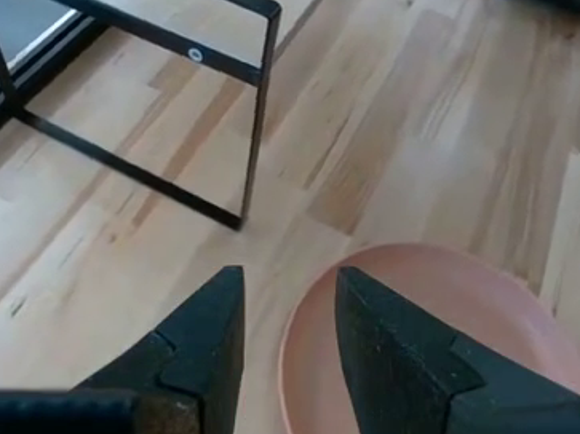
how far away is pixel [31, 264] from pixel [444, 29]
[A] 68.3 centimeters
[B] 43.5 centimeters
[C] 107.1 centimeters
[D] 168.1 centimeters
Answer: [B] 43.5 centimeters
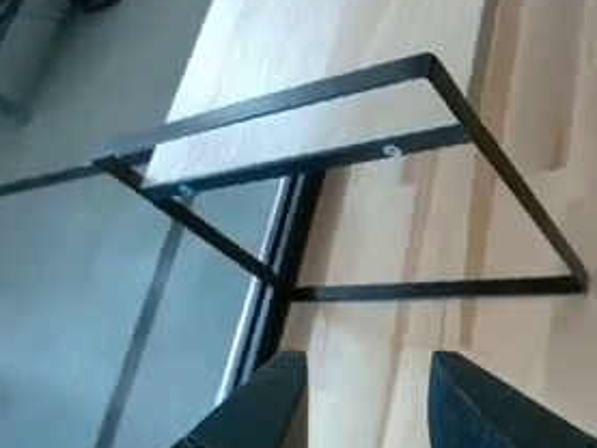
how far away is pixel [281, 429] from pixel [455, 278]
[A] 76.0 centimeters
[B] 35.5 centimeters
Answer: [B] 35.5 centimeters
